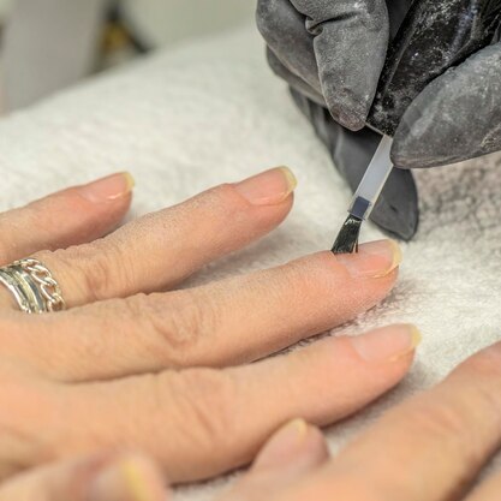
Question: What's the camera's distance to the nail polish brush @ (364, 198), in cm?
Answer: Around 27.3 cm.

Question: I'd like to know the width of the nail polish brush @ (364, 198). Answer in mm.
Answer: About 4 mm, judging by the image.

